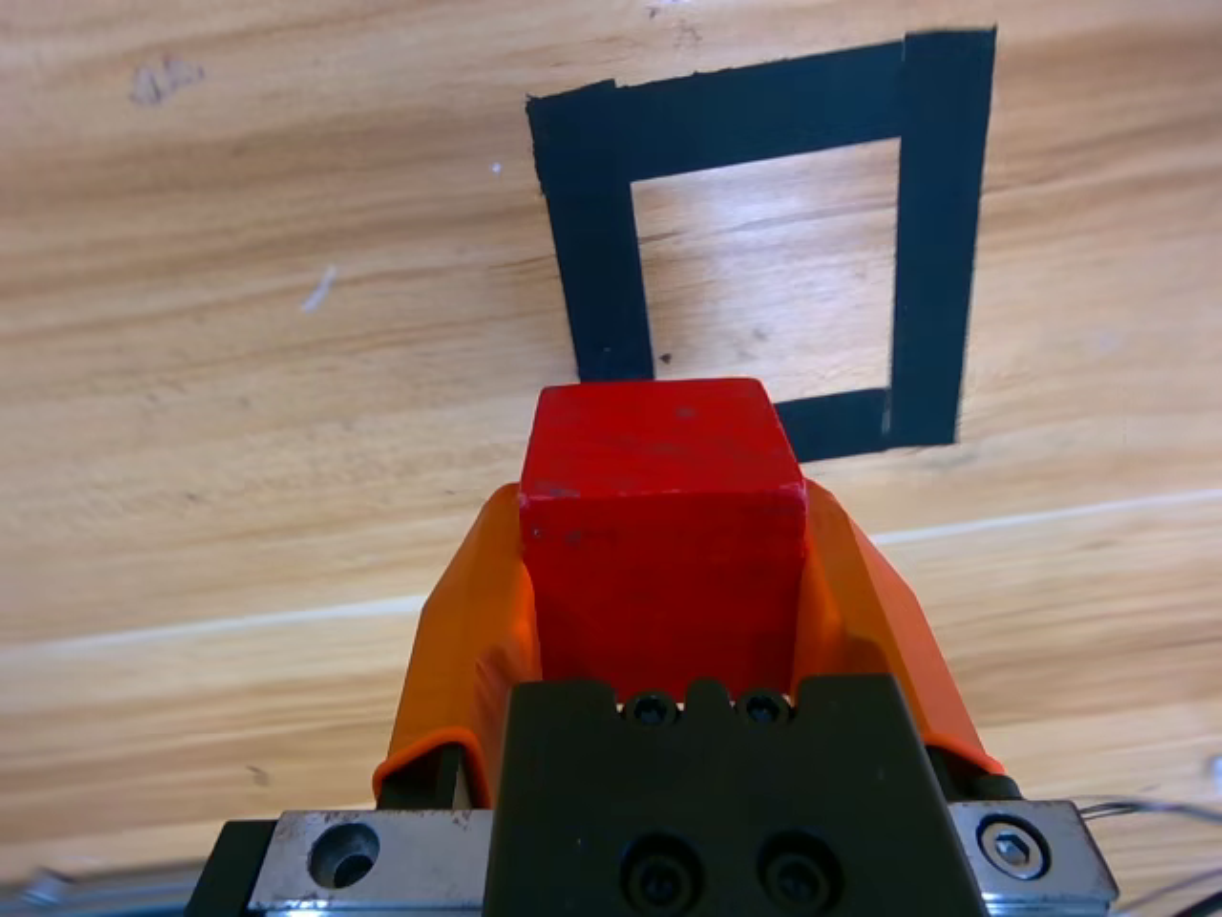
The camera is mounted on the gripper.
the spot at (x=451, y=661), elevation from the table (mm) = 113
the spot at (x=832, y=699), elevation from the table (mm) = 130
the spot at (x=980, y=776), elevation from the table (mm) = 131
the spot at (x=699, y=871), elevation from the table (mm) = 146
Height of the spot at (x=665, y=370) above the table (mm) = 0
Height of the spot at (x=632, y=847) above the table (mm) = 144
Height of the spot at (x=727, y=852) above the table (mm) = 145
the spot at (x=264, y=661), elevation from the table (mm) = 0
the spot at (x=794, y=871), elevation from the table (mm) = 146
